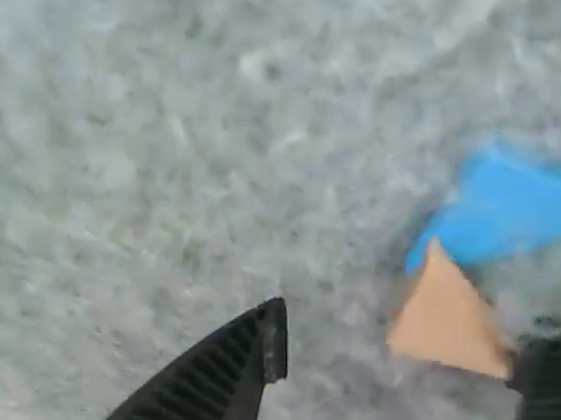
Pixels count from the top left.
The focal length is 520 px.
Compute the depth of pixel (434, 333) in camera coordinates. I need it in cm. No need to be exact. about 11 cm
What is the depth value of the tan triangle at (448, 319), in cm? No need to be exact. about 11 cm
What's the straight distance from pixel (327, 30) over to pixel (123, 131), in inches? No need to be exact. about 2 in
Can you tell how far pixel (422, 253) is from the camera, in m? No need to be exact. about 0.11 m
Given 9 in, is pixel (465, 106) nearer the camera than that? yes
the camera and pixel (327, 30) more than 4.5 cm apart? yes
